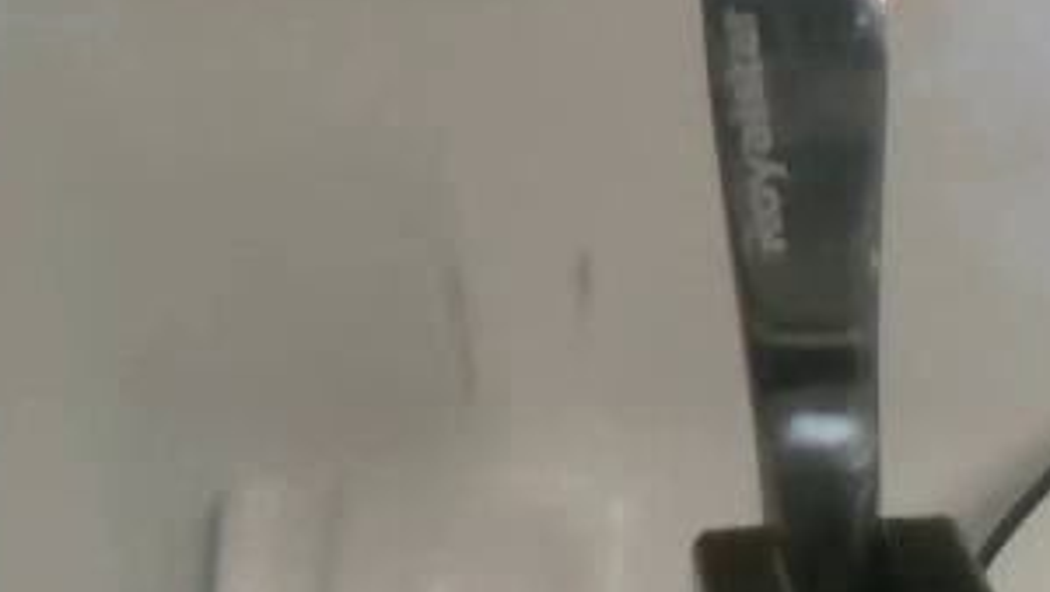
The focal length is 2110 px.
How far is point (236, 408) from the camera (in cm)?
38.3
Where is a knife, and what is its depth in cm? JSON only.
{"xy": [778, 117], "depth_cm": 17.1}
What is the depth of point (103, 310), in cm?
39.0
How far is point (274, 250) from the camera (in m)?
0.387
